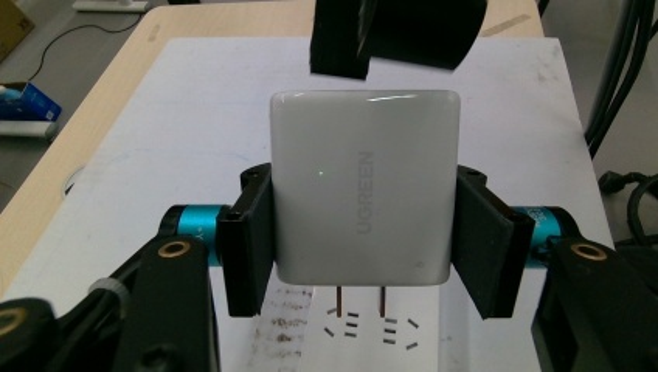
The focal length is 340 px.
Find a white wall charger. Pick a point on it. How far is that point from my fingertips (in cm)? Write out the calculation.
Where the fingertips would meet: pixel (357, 208), depth ≈ 11.4 cm
White wall charger: pixel (363, 143), depth ≈ 8.4 cm
Ahead = object depth - fingertip depth = 8.4 - 11.4 = -3.0 cm
Right of the fingertips ≈ -0.1 cm
Down from the fingertips ≈ -1.8 cm
Total distance = √(ahead² + right² + down²) = √((-3.0)² + (-0.1)² + (-1.8)²) = 3.5 cm
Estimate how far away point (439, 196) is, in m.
0.086
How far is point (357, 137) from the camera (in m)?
0.083
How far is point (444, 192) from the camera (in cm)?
8.6
